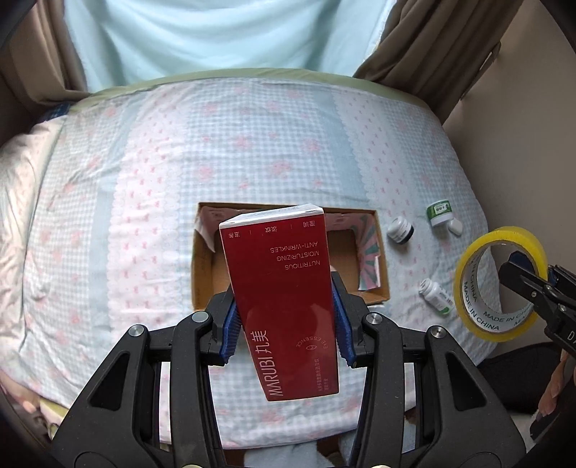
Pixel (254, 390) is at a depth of 31.9 centimetres.
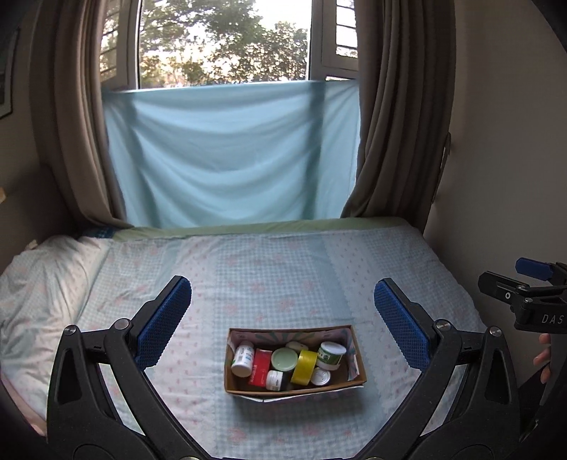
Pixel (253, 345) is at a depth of 50.5 centimetres.
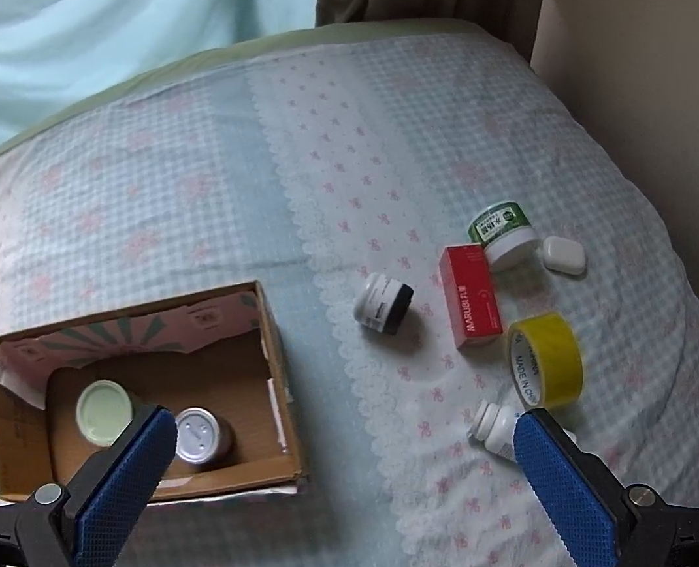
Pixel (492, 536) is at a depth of 31.5 centimetres.
